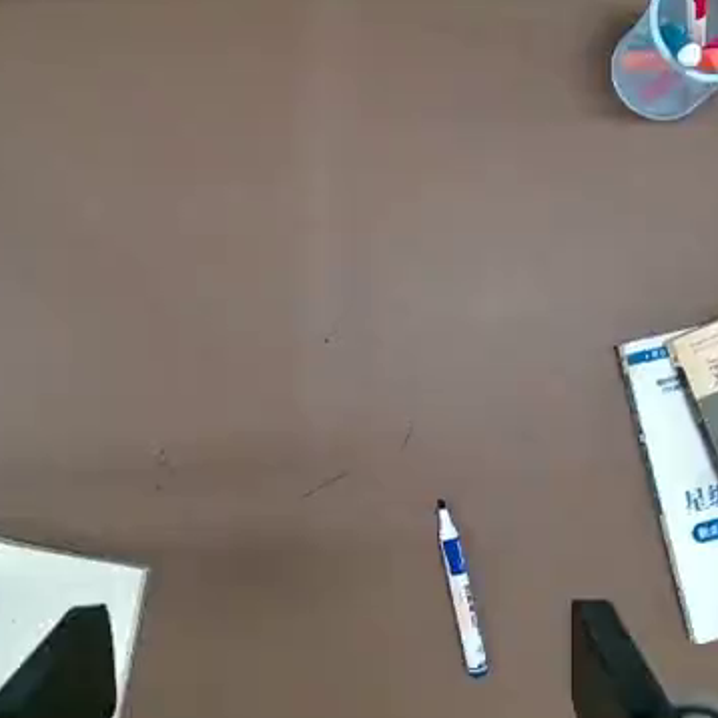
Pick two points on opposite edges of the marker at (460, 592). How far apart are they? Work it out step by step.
Real size ~ 13.6 cm
Edge pixels: (441, 501), (479, 676)
Size in pixels = sqrt((479 - 441)**2 + (676 - 501)**2) = 179 px
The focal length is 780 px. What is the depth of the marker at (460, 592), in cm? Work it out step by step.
Depth = focal length * real size / size in pixels = 780 * 13.6 / 179 = 59.3 cm
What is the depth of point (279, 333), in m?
0.617
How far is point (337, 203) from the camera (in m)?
0.623
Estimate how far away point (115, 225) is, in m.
0.621
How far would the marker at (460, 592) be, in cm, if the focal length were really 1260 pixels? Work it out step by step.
Depth = focal length * real size / size in pixels = 1260 * 13.6 / 179 = 95.7 cm
